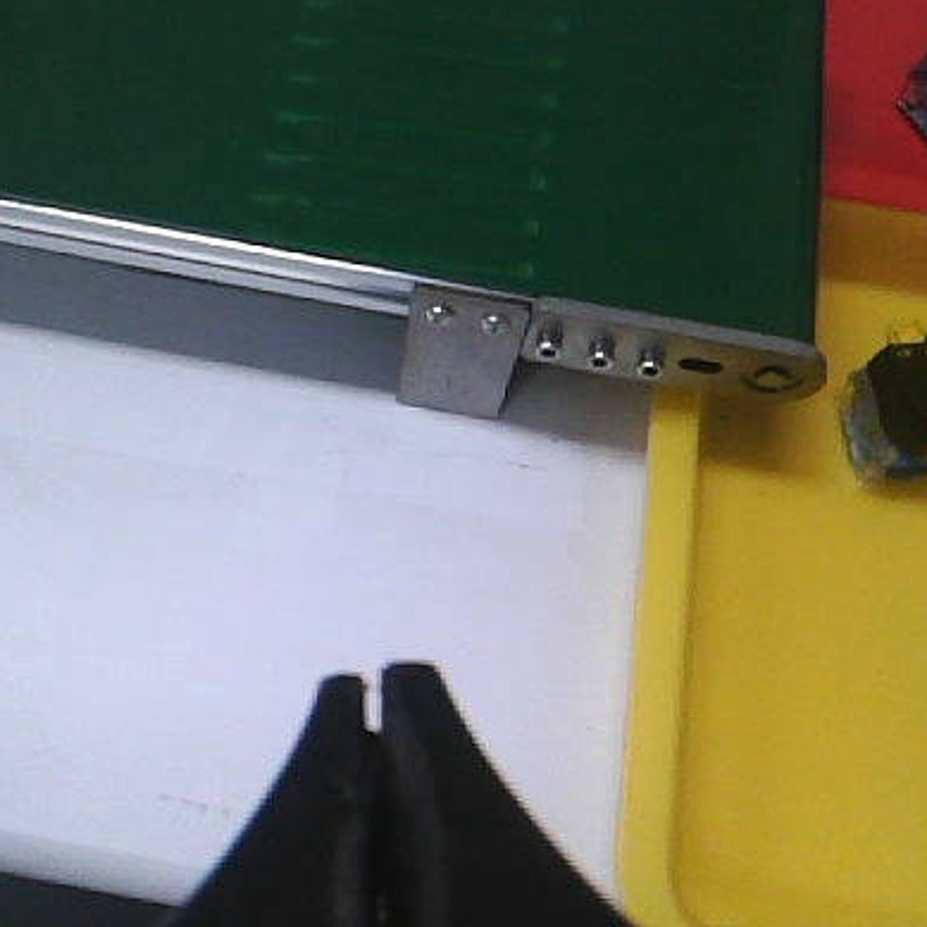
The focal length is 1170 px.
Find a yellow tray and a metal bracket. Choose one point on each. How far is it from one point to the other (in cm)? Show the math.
Yellow tray: pixel (882, 813), depth: about 32.9 cm
Metal bracket: pixel (463, 337), depth: about 33.4 cm
Difference in the image plane: about 17.7 cm
Depth difference = 33.4 - 32.9 = 0.5 cm
Distance = sqrt(difference in the image plane^2 + depth difference^2) = sqrt(17.7^2 + 0.5^2) = 17.7 cm
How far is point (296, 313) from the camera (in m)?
0.39
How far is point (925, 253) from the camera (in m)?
0.39
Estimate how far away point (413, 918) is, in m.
0.08
